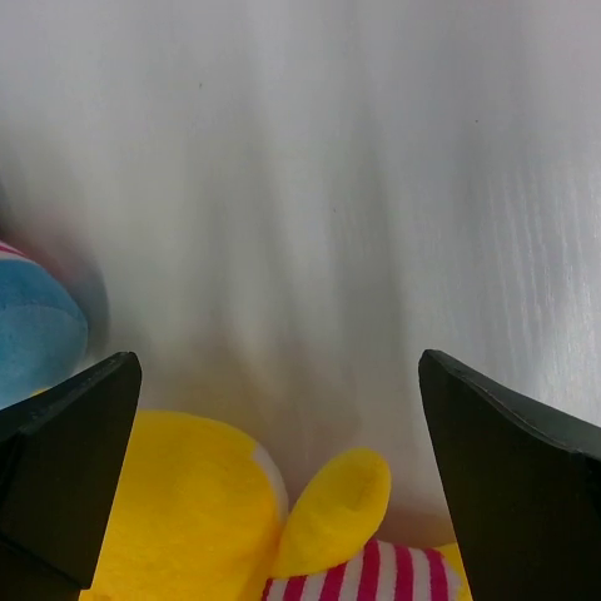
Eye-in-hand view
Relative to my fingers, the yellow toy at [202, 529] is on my left.
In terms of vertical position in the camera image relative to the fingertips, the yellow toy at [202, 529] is further down.
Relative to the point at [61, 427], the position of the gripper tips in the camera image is higher.
